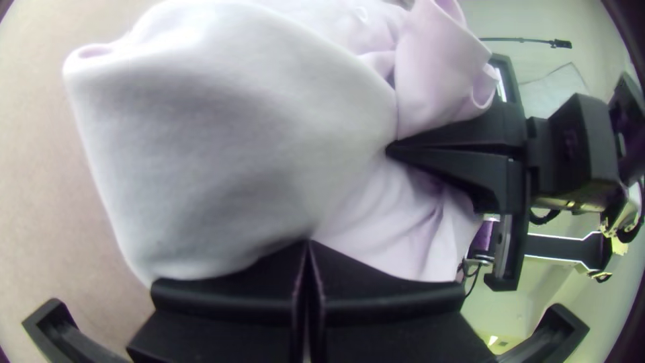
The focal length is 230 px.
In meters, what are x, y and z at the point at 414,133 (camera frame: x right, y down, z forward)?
(0.067, -0.032, 0.130)

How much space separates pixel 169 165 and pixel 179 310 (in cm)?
4.0

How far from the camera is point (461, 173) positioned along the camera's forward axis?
108mm

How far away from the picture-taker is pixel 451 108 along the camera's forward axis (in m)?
0.109

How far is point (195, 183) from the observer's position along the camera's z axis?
2.47 inches

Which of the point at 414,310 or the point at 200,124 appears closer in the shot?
the point at 414,310

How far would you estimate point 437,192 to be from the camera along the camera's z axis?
0.143 meters

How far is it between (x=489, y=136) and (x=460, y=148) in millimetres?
20

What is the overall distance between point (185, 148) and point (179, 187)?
12 mm

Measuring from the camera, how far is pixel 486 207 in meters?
0.112

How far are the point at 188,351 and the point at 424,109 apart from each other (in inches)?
5.70

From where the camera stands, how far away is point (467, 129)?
4.23 inches

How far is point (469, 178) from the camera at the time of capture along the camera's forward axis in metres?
0.104

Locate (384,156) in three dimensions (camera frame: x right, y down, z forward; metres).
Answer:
(0.047, -0.018, 0.134)

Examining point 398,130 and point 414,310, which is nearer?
point 414,310

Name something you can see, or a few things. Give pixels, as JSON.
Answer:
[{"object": "cloth", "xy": [234, 135]}]

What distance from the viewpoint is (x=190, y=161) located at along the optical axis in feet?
0.202

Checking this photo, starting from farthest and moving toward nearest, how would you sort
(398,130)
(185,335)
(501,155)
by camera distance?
(398,130) > (501,155) > (185,335)
